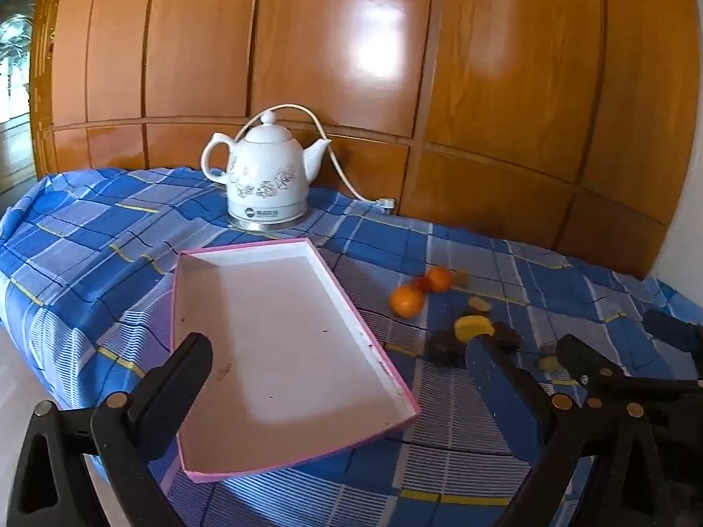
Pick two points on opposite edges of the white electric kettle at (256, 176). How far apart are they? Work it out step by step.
Real span ≈ 17.9 cm
Endpoints: (235, 218), (282, 126)
Apparent span = √((282 - 235)² + (218 - 126)²) = 103 px
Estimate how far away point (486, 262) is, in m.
0.504
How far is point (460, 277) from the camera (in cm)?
43.7
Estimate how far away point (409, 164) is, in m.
0.612
